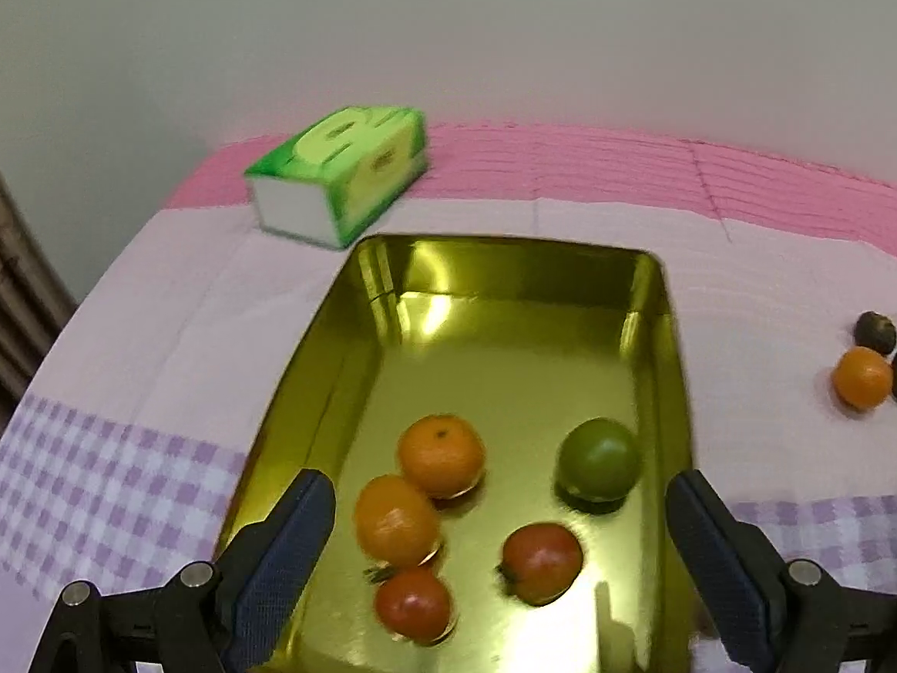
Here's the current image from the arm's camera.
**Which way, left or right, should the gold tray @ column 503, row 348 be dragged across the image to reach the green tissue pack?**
left

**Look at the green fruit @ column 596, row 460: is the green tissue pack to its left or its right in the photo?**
left

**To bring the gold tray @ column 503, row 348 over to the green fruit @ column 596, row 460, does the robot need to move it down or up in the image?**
down

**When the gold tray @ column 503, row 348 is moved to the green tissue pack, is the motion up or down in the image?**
up

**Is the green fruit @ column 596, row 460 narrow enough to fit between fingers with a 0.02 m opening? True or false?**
false

